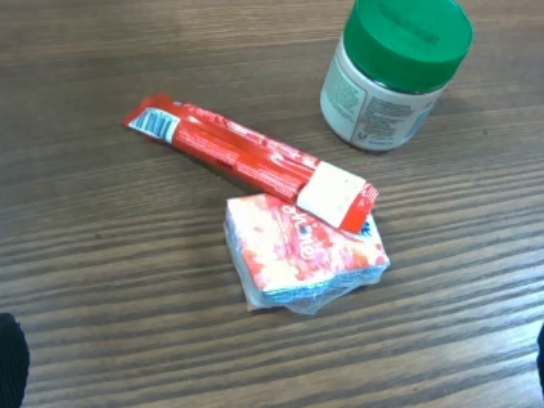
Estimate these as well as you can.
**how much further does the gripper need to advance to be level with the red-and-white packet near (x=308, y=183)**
5.9 inches

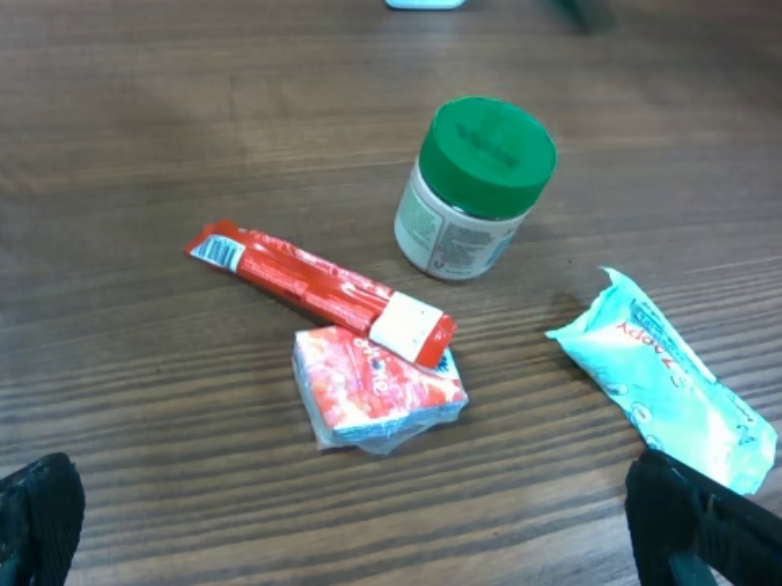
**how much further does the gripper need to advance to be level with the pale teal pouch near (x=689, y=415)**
5.7 inches

